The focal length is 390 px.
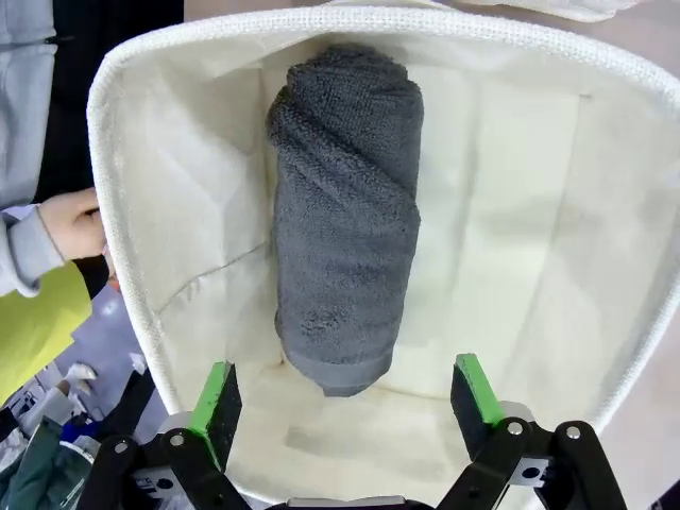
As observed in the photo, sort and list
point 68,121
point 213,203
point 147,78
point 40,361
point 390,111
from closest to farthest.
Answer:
point 147,78 < point 390,111 < point 213,203 < point 68,121 < point 40,361

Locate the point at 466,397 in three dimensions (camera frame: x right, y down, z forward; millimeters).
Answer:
(41, 44, 114)

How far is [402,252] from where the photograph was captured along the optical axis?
0.201 m

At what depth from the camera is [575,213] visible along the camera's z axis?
0.650ft

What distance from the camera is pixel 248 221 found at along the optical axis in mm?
241

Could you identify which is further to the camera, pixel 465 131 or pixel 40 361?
pixel 40 361

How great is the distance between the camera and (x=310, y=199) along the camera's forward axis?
18.8 centimetres

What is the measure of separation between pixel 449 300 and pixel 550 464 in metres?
0.192

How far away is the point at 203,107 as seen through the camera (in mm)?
176

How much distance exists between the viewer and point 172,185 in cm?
17.5

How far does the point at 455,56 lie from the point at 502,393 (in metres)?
0.252

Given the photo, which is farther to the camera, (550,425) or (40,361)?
(40,361)

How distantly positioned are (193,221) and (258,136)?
0.224ft

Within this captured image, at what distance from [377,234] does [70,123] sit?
350 mm

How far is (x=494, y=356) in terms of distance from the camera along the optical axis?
281mm

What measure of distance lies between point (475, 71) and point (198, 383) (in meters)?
0.252

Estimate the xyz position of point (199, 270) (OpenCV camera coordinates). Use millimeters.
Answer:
(-81, 5, 212)

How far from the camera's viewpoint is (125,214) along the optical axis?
0.151 meters

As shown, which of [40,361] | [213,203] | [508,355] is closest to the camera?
[213,203]

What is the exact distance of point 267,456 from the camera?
0.863 ft

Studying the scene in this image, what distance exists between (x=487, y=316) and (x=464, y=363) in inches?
6.18

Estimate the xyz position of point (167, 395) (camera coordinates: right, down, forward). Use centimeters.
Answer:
(-9.8, 7.7, 19.5)

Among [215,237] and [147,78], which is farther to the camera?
[215,237]
